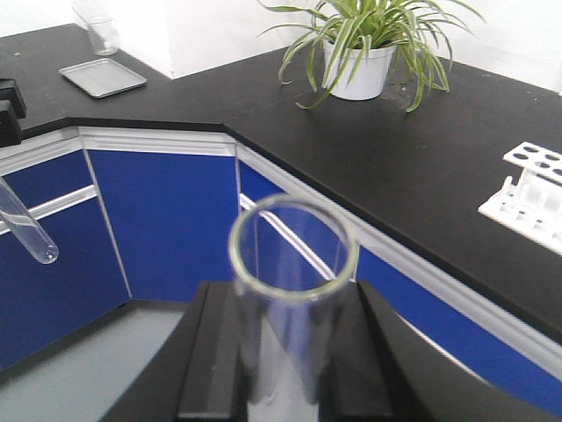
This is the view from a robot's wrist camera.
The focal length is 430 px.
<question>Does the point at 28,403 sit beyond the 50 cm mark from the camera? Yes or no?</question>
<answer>yes</answer>
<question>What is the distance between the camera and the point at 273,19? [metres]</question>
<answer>approx. 1.303 m</answer>
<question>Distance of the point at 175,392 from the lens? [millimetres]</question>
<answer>approx. 75 mm</answer>
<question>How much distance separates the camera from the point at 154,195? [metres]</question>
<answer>approx. 1.149 m</answer>
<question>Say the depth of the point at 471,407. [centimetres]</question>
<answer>approx. 6.6 cm</answer>
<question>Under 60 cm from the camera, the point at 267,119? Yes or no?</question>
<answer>no</answer>
